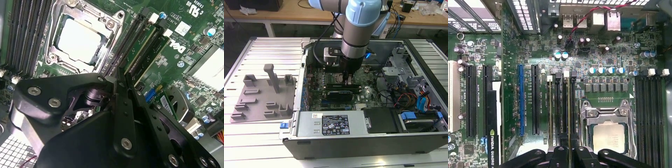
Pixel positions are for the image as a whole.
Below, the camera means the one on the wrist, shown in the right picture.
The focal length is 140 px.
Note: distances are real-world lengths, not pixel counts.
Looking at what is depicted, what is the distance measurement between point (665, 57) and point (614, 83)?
84 millimetres

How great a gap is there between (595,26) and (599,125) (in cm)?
12.7

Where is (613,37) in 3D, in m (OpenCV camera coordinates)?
(0.073, -0.067, 0.188)

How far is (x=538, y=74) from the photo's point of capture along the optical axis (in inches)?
7.28

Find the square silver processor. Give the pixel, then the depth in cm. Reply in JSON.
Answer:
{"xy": [609, 138], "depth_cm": 18.3}

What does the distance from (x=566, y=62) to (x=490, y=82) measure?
0.328 ft

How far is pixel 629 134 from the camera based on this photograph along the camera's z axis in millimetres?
189

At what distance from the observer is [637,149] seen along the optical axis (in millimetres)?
191

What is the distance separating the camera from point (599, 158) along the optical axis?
0.105 m

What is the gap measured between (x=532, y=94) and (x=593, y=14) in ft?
0.407

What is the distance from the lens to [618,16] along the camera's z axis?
0.544 feet

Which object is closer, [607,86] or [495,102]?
[495,102]

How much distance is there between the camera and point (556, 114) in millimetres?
184

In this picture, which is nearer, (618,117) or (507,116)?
(507,116)

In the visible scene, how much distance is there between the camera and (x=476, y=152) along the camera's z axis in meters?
0.177

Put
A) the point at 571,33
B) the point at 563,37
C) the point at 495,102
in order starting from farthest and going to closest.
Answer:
the point at 563,37, the point at 571,33, the point at 495,102

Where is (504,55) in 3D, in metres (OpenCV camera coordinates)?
(-0.046, -0.025, 0.116)

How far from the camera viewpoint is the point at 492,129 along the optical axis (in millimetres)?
113
